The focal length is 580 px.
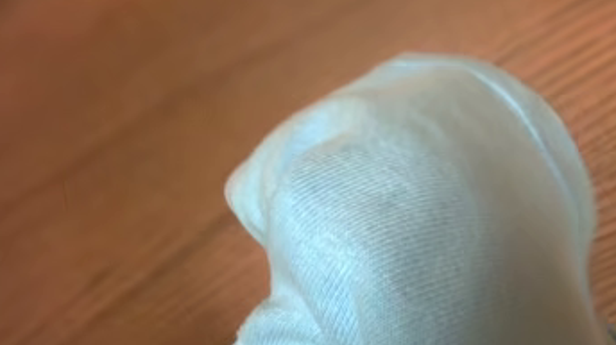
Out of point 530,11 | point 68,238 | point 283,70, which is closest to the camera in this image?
point 530,11

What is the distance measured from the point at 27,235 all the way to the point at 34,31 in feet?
0.563

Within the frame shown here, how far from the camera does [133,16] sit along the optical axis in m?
0.502

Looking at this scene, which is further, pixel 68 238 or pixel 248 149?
pixel 68 238

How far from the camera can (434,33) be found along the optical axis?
0.417 metres

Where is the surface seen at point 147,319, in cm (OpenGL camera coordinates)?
(-12.2, -11.5, -47.5)

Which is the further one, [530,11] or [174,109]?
[174,109]

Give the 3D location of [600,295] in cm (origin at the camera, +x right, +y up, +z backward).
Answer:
(19.7, -8.3, -36.3)

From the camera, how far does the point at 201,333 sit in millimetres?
458

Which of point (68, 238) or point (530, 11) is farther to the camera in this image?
point (68, 238)

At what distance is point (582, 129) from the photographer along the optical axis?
37.6 centimetres

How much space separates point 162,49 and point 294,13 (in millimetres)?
114

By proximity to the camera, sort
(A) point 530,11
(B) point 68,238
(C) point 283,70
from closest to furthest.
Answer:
1. (A) point 530,11
2. (C) point 283,70
3. (B) point 68,238

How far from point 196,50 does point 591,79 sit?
0.301m

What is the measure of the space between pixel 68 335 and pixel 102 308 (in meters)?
0.038

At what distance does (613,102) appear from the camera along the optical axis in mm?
370

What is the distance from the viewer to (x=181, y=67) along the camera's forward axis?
0.483 m

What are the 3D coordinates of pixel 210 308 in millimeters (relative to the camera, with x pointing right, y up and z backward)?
(-72, -104, -458)

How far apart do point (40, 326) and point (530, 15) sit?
455 mm

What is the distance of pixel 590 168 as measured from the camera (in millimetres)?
372

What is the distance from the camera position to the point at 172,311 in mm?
468

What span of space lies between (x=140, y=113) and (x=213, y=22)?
94 millimetres

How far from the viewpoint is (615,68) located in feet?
1.220
